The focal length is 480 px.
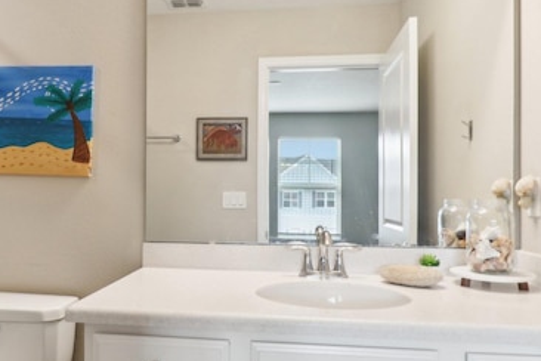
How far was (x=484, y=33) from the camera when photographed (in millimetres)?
1696

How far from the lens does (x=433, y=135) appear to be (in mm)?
1689

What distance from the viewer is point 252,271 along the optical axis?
1692mm

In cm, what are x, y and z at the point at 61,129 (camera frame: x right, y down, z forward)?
(-78, -19, 172)

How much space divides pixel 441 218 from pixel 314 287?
50 centimetres

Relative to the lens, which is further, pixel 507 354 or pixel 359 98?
pixel 359 98

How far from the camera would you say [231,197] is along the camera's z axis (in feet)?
5.62

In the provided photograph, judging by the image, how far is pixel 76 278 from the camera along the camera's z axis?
1.73 metres

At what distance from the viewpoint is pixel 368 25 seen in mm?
1713

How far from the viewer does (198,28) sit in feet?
5.65

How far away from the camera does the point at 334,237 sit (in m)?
1.71

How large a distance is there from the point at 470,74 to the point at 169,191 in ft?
3.56

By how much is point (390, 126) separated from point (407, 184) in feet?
0.66

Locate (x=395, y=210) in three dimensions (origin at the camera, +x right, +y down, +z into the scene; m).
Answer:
(0.41, 0.10, 1.71)

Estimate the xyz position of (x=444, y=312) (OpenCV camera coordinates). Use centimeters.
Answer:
(40, 31, 121)

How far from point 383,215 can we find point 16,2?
157 centimetres

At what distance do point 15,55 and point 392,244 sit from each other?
61.1 inches

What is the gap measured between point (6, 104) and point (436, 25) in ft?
5.11

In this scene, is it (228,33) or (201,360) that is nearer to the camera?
(201,360)

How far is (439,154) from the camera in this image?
169 centimetres

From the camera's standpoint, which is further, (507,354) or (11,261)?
(11,261)
